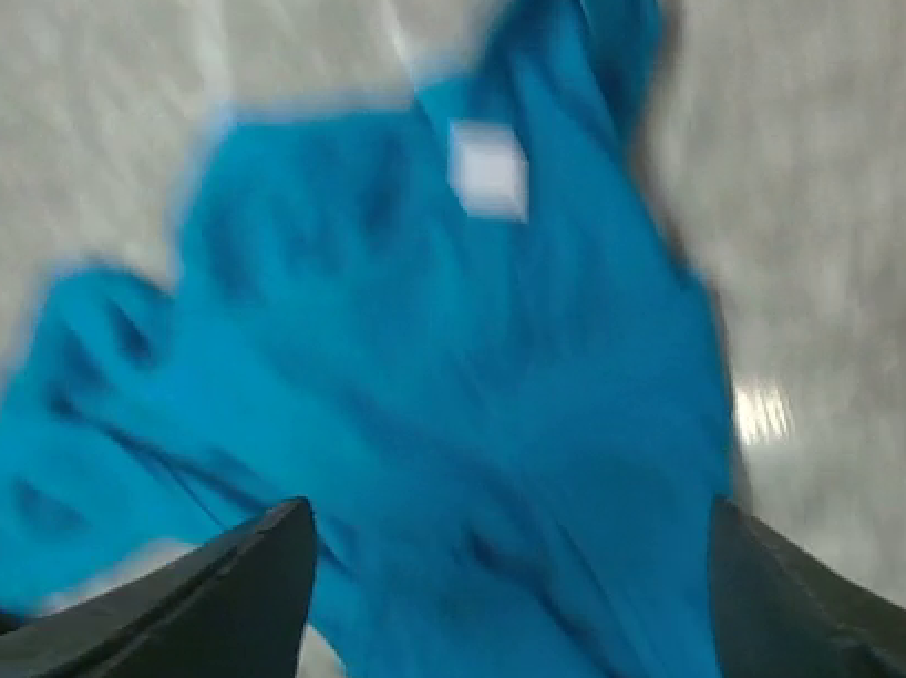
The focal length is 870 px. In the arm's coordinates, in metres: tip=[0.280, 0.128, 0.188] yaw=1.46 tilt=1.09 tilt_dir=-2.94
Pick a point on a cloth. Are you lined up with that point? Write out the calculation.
Cloth: at (479, 373)
Spot straight below the gripper: (785, 524)
Error right in the picture: about -0.119 m
Error up in the picture: about 0.061 m
Picture right, in the arm's axes = (cos(yaw), sin(yaw)) = (cos(1.46), sin(1.46)) = (0.111, 0.994)
Picture up, in the arm's axes = (-sin(yaw), cos(yaw)) = (-0.994, 0.111)
Move = error right * picture right + error up * picture up = -0.119 * (0.111, 0.994) + 0.061 * (-0.994, 0.111) = (-0.074, -0.112) m
Target = tip + move = (0.280, 0.128) + (-0.074, -0.112) = (0.206, 0.016) m
Distance to move = sqrt((-0.074)^2 + (-0.112)^2) = 0.134 m
Lined up (within 0.02 m)? 0.134 >= 0.02, so no
